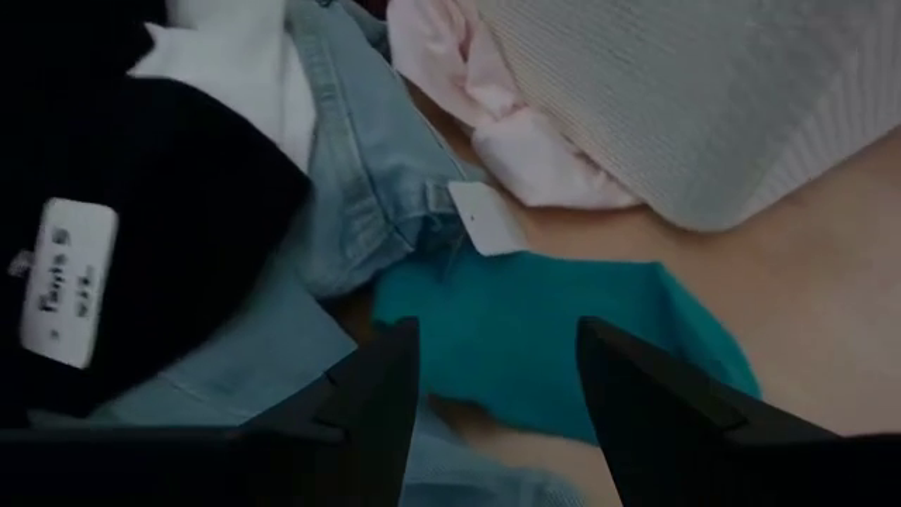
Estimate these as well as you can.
How much further along its pointing direction must the tool tip go to reach the level of the white tag @ 76,234? (Unit: cm) Digits only.
4.3

Along the line the hand is pointing, how far ahead of the fingertips does the teal garment @ 499,307 lie? (Unit: cm) Digits only.
7.5

Please estimate the fingertips' distance from the pink garment @ 445,54. (Unit: cm) Digits only.
20.3

In the end effector frame, what up/down move lines me up with the white tag @ 76,234? (Unit: cm) Digits only. Positive means down.
-1.1

Give me the side offset to the teal garment @ 499,307, measured from the fingertips. (Unit: cm) Digits only. Use signs: + is right.
0.8

How far does the white tag @ 76,234 sit to either side of the jaws? (Unit: cm) Digits only. Use signs: + is right.
-13.3

